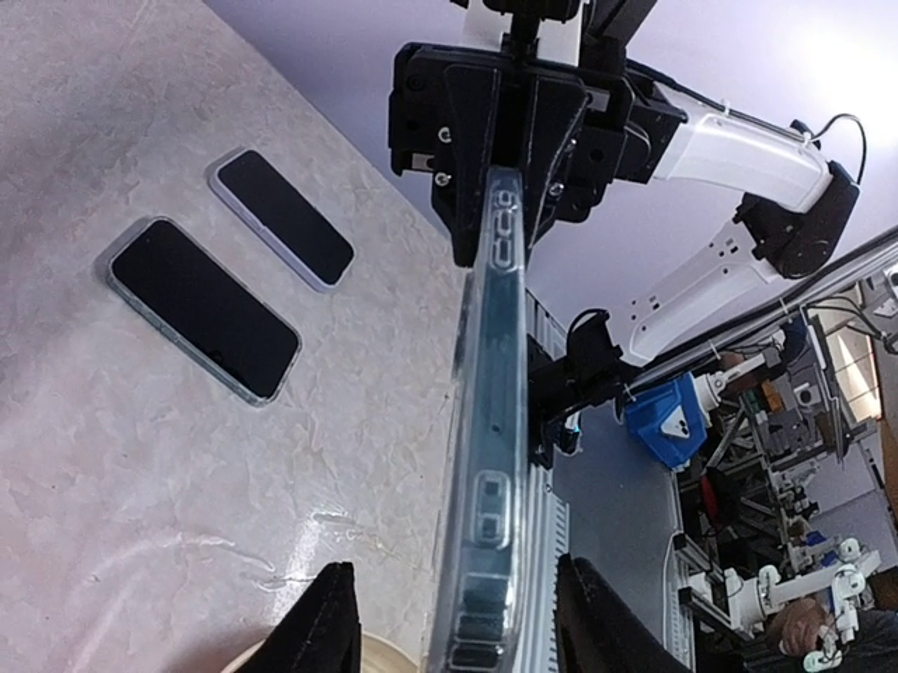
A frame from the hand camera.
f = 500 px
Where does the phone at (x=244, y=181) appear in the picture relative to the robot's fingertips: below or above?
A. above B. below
A.

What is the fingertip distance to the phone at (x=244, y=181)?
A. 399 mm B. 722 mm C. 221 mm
A.

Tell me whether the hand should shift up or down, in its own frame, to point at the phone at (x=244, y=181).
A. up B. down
A.

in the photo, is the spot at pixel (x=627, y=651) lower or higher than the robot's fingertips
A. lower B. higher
A.

